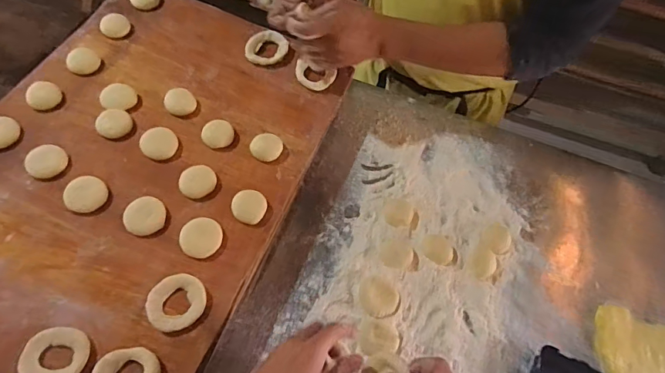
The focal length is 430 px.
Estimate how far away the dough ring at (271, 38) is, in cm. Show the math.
Edge pixels: (244, 47), (289, 47)
True size ≈ 7.2 cm
Size in pixels = 289 - 244 = 45 px
Distance from the camera = focal length * true size / size in pixels = 430 * 7.2 / 45 = 68.8 cm
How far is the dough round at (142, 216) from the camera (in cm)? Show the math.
Edge pixels: (122, 215), (167, 215)
True size ≈ 5.6 cm
Size in pixels = 167 - 122 = 45 px
Distance from the camera = focal length * true size / size in pixels = 430 * 5.6 / 45 = 53.5 cm
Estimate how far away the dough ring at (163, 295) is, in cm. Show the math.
Edge pixels: (145, 303), (207, 303)
True size ≈ 7.0 cm
Size in pixels = 207 - 145 = 62 px
Distance from the camera = focal length * true size / size in pixels = 430 * 7.0 / 62 = 48.5 cm
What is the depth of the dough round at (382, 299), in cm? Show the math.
Edge pixels: (379, 276), (379, 318)
True size ≈ 5.6 cm
Size in pixels = 318 - 276 = 42 px
Distance from the camera = focal length * true size / size in pixels = 430 * 5.6 / 42 = 57.3 cm
